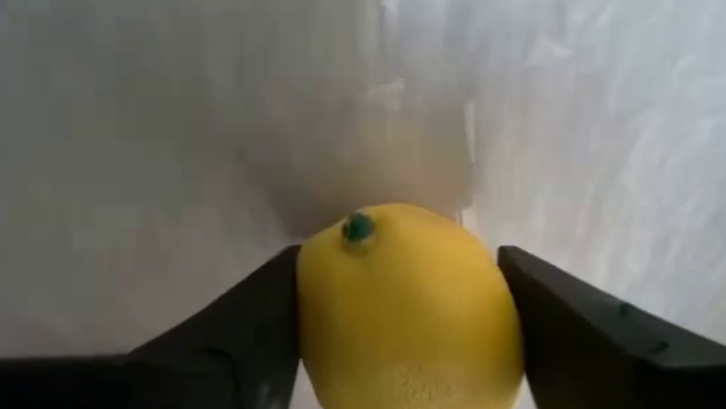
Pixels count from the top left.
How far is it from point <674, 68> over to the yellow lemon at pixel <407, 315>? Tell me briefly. Roughly 9.7 centimetres in a straight line.
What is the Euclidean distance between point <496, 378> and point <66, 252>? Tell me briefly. roughly 11.2 centimetres
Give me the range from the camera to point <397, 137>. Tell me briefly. Around 11.2 centimetres.
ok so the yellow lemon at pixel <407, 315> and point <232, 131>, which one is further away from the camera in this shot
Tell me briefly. Point <232, 131>, I'd say.
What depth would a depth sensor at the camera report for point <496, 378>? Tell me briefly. Point <496, 378> sits about 8.1 centimetres away.
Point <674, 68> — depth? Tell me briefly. It's 11.3 centimetres away.
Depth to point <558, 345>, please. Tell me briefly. Estimated at 7.8 centimetres.
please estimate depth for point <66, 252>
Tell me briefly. Somewhere near 11.7 centimetres.
